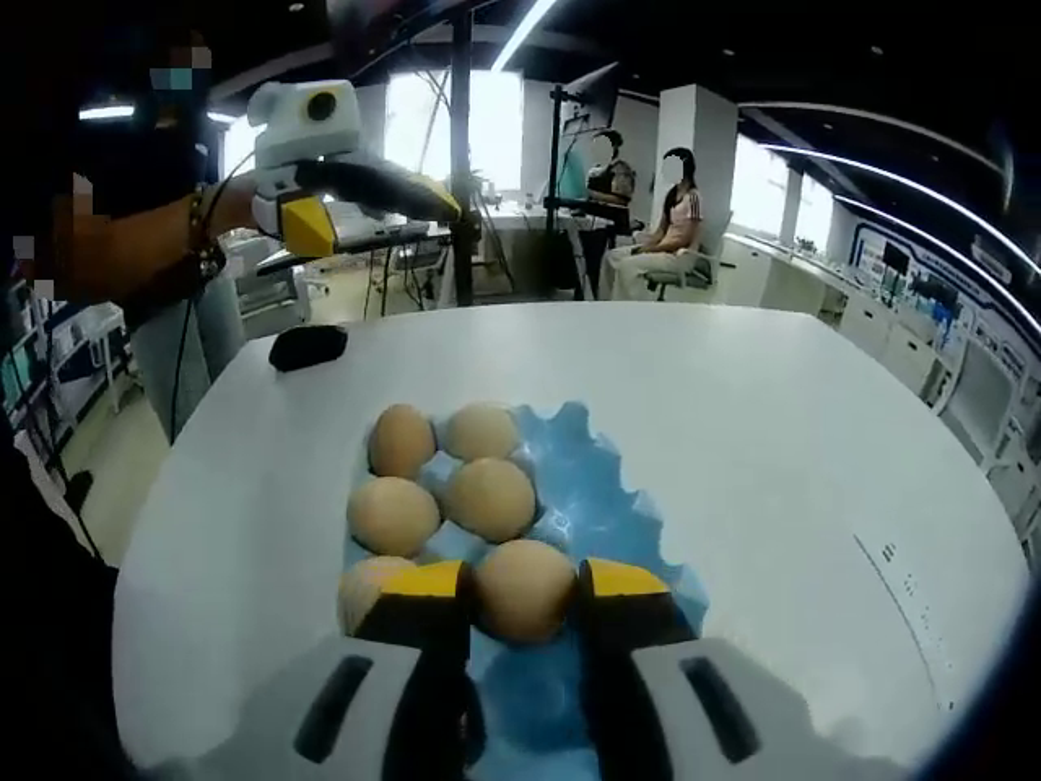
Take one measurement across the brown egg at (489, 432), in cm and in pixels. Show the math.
Physical size ≈ 3.9 cm
Opposite edges: (446, 432), (518, 432)
Size in pixels = 518 − 446 = 72 px
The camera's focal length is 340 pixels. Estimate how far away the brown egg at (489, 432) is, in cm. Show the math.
Distance from the camera = focal length × physical size / size in pixels = 340 × 3.9 / 72 = 18.4 cm
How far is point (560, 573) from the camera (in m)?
0.106
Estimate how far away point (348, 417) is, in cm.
25.4
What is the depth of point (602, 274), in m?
1.896
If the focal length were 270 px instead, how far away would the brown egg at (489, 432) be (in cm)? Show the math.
Distance from the camera = focal length × physical size / size in pixels = 270 × 3.9 / 72 = 14.6 cm
